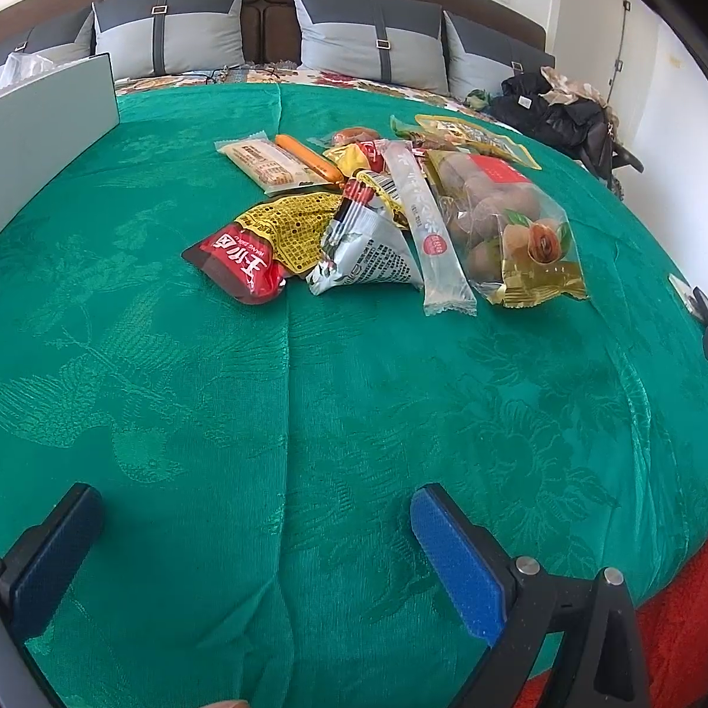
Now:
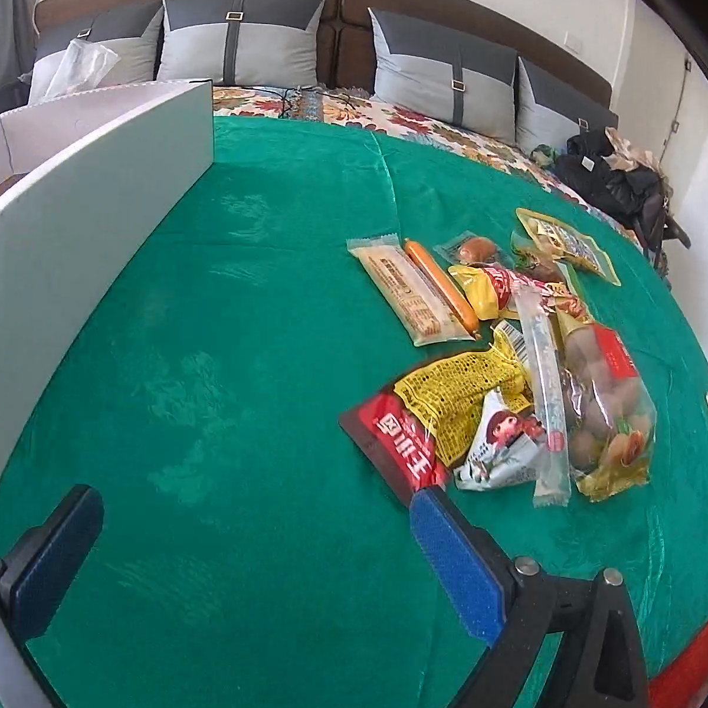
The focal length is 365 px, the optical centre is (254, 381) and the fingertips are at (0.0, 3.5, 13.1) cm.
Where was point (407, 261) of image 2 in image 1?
[271, 146]
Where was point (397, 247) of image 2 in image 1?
[265, 139]
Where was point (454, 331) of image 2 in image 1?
[307, 178]
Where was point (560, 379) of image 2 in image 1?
[435, 200]
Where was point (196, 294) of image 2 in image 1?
[79, 202]
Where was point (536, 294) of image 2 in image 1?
[401, 142]
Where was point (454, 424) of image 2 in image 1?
[300, 237]
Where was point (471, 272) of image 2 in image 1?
[343, 148]
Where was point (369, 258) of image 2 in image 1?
[232, 149]
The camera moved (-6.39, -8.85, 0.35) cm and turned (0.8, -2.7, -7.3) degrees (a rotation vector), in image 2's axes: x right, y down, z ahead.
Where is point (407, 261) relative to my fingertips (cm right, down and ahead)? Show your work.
In image 1: (271, 146)
Lens distortion: too large to triangulate
Depth ≈ 23.4 cm
Right of the camera ≈ 11.0 cm
Down from the camera ≈ -8.6 cm
Offset = (right, down, depth) − fingertips = (11.0, -8.6, 23.4) − (0.0, 3.5, 13.1) = (11.0, -12.1, 10.3) cm
Between the fingers? no
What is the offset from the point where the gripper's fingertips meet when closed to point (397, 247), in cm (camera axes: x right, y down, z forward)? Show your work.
In image 1: (265, 139)
Lens distortion: too large to triangulate
Depth ≈ 24.6 cm
Right of the camera ≈ 10.8 cm
Down from the camera ≈ -10.1 cm
Offset = (right, down, depth) − fingertips = (10.8, -10.1, 24.6) − (0.0, 3.5, 13.1) = (10.8, -13.6, 11.5) cm
Between the fingers? no
